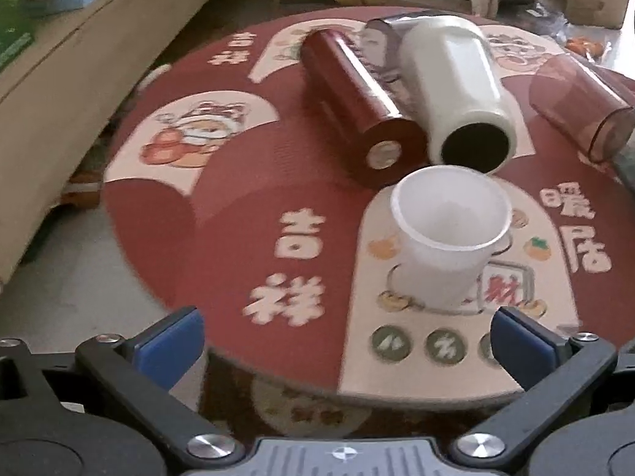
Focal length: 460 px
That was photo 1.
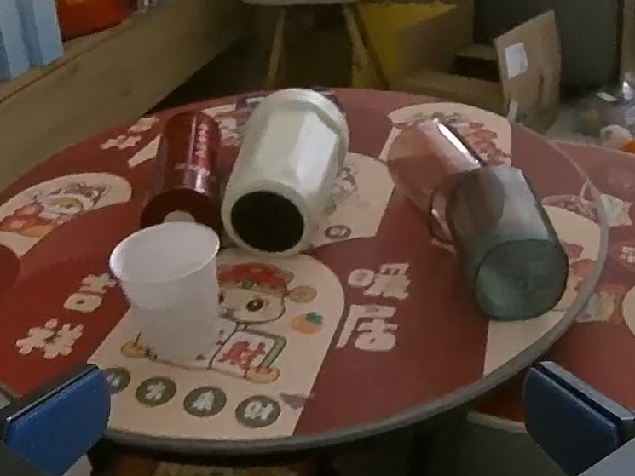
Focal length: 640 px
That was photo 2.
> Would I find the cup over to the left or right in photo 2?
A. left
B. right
A
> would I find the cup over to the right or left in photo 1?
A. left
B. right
B
